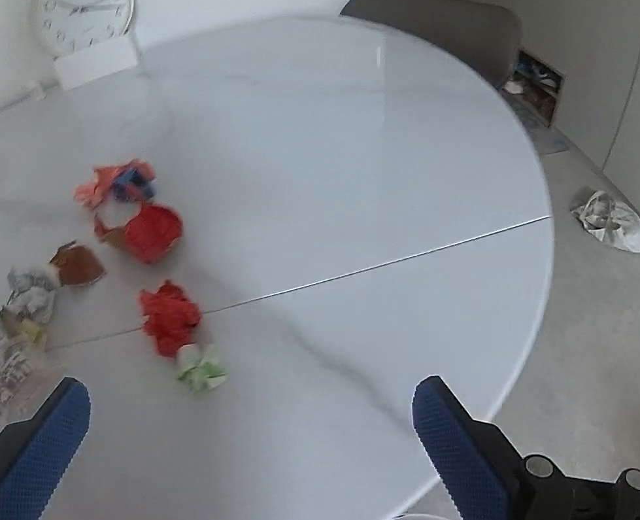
the green scrap located at (201, 367) or the surface at (159, 78) nearer to camera
Reply in plain English. -> Comparing the green scrap located at (201, 367) with the surface at (159, 78), the nearer to the camera is the green scrap located at (201, 367).
Is it the case that the surface at (246, 87) is closer to the camera than the surface at (222, 387)? True or false? -> False.
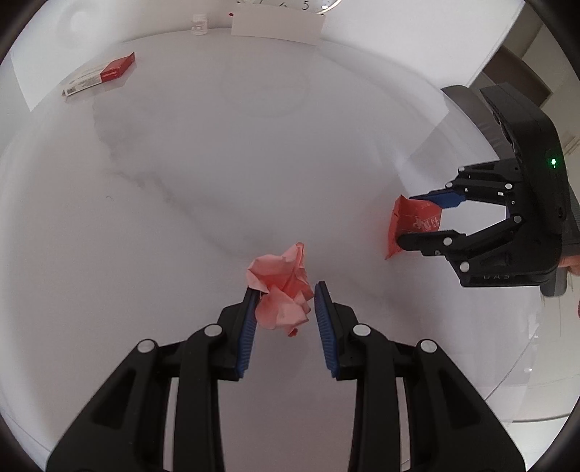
the crumpled pink paper ball located at (281, 293) or the surface at (199, 263) nearer to camera
Reply in plain English. -> Comparing the crumpled pink paper ball located at (281, 293) with the surface at (199, 263), the nearer to the camera is the crumpled pink paper ball located at (281, 293).
Is it the case that the surface at (259, 317) is closer to the camera than the surface at (464, 155)? True or false? -> True.
